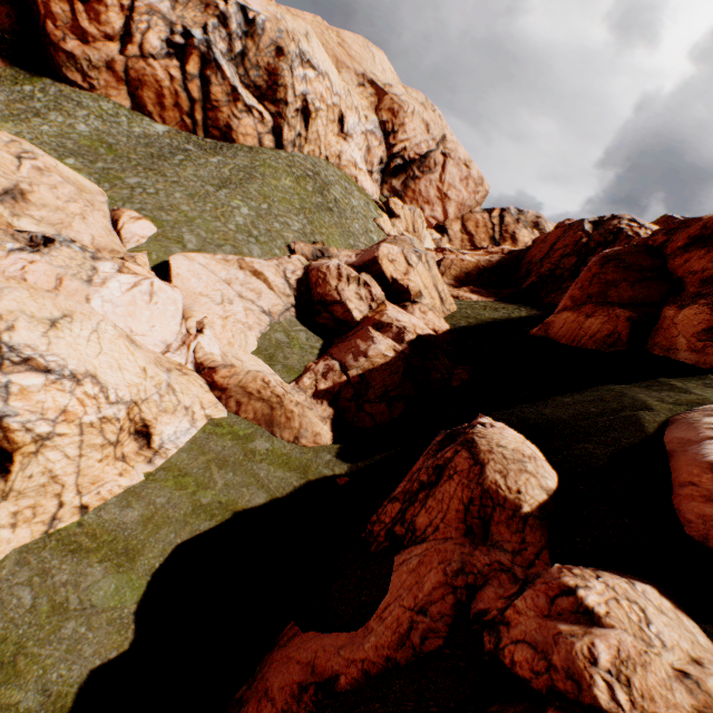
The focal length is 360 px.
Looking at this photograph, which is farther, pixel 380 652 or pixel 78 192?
pixel 78 192

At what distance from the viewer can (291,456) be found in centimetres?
1619

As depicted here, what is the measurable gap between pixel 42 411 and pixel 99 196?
2157 centimetres

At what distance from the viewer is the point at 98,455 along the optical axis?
12.0 m

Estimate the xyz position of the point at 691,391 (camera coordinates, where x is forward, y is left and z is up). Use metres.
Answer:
(11.34, -10.65, -1.12)

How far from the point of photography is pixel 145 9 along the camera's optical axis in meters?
35.0

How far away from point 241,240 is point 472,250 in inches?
1441

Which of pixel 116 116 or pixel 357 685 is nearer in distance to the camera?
pixel 357 685

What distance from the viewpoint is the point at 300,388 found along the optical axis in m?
20.0

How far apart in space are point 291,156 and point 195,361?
3565 cm

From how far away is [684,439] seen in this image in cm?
812

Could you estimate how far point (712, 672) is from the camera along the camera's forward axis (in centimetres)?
426

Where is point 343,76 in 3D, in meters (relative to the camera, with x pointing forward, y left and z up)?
(57.84, 2.08, 45.46)

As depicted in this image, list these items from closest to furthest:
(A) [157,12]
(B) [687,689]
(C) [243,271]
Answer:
(B) [687,689], (C) [243,271], (A) [157,12]

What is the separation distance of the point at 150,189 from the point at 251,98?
21070mm

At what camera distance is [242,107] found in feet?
132

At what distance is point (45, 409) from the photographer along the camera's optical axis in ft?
34.3

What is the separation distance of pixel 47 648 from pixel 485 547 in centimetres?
1137

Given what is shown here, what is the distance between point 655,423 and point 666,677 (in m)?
7.24

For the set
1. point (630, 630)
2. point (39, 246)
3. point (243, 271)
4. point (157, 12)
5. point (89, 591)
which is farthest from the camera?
point (157, 12)

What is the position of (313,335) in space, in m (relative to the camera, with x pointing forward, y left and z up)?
(25.61, 3.08, 1.48)

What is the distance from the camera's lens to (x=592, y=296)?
69.4 ft

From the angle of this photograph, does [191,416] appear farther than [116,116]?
No
